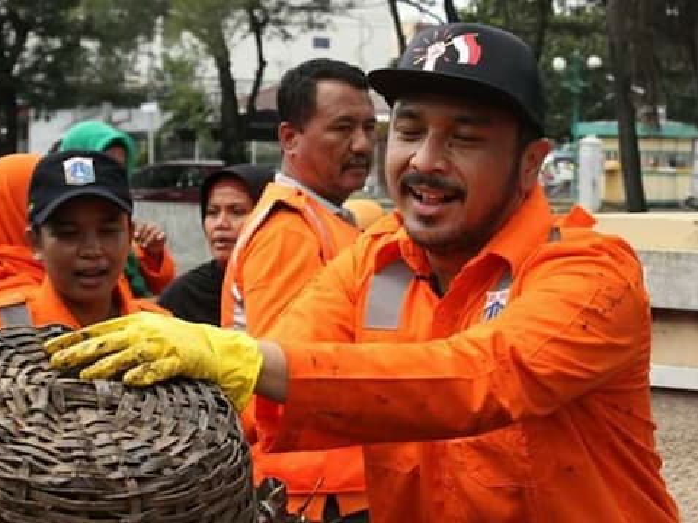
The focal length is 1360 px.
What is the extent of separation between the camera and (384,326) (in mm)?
2531

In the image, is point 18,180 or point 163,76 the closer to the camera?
point 18,180

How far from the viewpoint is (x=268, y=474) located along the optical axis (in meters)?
3.30

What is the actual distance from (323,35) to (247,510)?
3456cm

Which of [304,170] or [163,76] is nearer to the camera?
[304,170]

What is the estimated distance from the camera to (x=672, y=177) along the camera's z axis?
36428mm

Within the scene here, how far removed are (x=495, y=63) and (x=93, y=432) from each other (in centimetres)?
108

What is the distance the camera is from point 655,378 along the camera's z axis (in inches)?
155

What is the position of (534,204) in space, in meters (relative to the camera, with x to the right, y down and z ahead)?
(0.34, -0.10, 2.49)

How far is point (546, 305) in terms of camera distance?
2.22m

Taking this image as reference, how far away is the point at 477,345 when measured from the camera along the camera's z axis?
2148 mm

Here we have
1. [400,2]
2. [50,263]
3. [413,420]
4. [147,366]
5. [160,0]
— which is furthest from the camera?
[160,0]

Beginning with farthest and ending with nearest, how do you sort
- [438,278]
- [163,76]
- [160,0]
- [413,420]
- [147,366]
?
[163,76] → [160,0] → [438,278] → [413,420] → [147,366]

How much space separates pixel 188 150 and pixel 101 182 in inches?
1529

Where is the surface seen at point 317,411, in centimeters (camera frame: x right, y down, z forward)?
(-5, 23, 208)

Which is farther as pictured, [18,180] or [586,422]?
[18,180]

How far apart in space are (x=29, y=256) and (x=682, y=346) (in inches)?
75.2

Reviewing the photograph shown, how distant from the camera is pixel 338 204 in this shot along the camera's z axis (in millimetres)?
4020

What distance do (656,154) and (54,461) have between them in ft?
133

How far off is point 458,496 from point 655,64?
33.7ft

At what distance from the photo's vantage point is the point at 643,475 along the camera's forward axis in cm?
243

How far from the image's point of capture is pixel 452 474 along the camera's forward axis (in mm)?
2355

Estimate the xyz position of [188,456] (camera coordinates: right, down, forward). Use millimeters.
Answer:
(-186, 226, 1575)
